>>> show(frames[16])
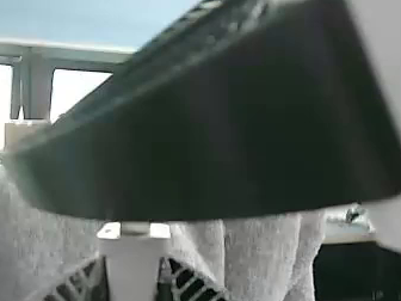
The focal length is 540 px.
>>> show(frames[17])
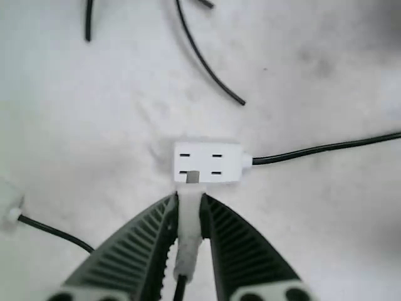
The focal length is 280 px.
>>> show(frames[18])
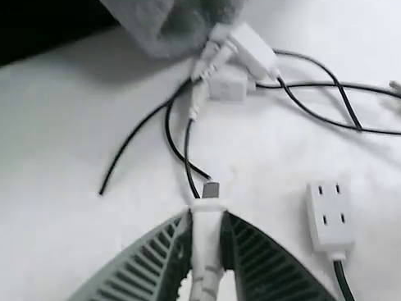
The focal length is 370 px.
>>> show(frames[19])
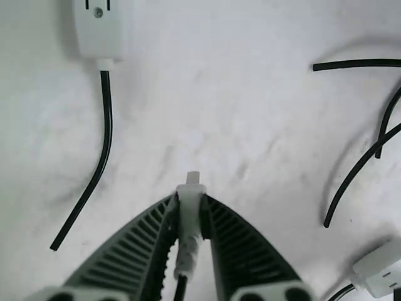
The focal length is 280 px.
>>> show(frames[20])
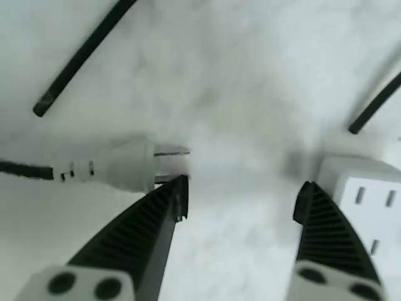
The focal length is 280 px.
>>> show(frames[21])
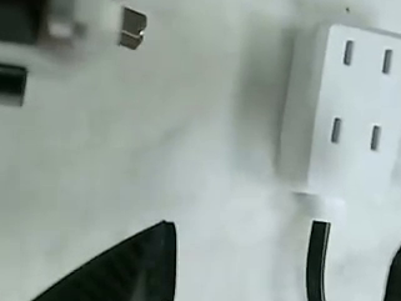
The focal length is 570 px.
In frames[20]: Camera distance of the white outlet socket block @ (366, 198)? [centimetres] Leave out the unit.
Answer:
11.0
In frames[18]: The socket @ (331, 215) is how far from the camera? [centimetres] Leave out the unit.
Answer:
23.5
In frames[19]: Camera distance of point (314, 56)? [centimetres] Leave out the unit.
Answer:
18.1
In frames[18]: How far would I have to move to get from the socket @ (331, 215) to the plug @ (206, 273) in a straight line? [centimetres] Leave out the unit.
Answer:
13.9
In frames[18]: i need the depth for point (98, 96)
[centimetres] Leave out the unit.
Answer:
30.8
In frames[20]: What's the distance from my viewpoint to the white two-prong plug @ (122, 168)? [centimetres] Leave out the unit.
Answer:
12.7
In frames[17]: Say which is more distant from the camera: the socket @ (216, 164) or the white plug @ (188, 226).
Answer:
socket
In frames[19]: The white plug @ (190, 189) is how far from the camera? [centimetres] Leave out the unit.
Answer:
13.2
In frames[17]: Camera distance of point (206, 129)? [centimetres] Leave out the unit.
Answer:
19.4
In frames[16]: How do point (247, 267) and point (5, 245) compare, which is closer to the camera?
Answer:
point (5, 245)
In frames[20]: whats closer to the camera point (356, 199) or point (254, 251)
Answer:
point (356, 199)
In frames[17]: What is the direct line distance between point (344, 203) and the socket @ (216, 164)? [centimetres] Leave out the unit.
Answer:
10.0
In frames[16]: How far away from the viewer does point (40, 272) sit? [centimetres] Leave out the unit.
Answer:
39.6
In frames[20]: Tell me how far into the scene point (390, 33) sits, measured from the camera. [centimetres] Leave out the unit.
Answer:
11.4
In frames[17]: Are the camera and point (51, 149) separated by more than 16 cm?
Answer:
yes
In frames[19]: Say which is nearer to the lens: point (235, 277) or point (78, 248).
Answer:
point (235, 277)
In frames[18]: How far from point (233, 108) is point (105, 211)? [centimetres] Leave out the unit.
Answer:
12.3
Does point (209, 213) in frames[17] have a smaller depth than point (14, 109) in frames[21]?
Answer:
yes
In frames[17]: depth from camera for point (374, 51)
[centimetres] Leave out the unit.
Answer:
17.4
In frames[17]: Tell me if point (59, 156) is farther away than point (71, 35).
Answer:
yes
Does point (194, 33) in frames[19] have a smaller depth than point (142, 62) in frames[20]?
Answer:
no
